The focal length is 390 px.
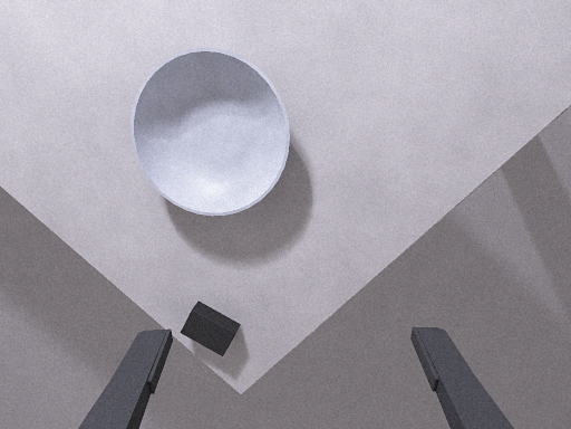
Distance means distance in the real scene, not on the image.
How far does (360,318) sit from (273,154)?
84.5 cm

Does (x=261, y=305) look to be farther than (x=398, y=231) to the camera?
Yes

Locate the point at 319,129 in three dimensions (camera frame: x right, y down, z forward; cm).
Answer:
(3.2, -8.1, 37.3)

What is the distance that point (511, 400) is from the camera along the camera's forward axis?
1103 mm

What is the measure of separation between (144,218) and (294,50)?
233 millimetres

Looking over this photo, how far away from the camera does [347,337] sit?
44.33 inches

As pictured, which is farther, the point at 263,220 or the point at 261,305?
the point at 261,305

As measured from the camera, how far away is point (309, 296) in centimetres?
42.1

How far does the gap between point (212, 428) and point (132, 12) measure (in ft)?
4.203

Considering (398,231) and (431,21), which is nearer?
(431,21)

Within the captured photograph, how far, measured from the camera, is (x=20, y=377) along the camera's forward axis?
1347 mm

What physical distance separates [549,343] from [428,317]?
31.7cm

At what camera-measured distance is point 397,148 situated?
14.47 inches

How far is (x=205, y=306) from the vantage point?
1.438 ft

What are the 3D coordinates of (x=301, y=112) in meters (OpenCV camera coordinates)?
(0.015, -0.097, 0.372)

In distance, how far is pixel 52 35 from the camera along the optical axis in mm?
387

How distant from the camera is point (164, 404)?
4.226 feet
